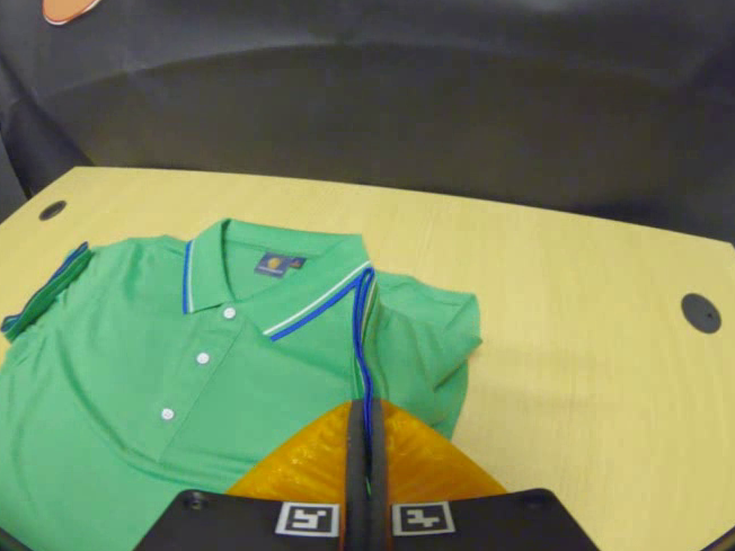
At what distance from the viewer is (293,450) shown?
105 millimetres

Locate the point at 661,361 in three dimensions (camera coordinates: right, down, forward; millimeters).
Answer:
(236, 84, 212)

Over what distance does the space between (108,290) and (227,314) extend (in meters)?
0.140

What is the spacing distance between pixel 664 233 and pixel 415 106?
0.345 m

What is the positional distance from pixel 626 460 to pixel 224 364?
0.284 m

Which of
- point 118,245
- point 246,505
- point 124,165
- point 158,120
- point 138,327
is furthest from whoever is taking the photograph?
point 124,165

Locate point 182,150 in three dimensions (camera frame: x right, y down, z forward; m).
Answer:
(-0.262, -0.195, 0.433)

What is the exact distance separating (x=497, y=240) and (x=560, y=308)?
0.332 feet

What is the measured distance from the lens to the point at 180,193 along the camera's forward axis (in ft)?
1.376

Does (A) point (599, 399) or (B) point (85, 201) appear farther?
(B) point (85, 201)

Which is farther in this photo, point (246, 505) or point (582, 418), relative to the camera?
point (582, 418)

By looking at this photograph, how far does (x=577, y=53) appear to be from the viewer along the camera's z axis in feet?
0.720

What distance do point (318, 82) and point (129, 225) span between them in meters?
0.292

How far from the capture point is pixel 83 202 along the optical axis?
42.4 cm

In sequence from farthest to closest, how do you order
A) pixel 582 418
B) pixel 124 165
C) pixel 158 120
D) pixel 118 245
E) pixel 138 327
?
pixel 124 165, pixel 158 120, pixel 118 245, pixel 138 327, pixel 582 418

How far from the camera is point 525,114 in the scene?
0.289 m

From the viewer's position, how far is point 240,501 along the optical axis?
6.8 cm

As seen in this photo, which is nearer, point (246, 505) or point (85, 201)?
point (246, 505)

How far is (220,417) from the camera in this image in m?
0.201

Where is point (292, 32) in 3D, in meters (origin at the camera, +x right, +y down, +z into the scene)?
(-0.073, -0.266, 0.271)

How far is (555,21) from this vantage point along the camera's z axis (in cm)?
20.2

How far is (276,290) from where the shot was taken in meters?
0.285

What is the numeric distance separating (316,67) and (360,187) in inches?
6.56
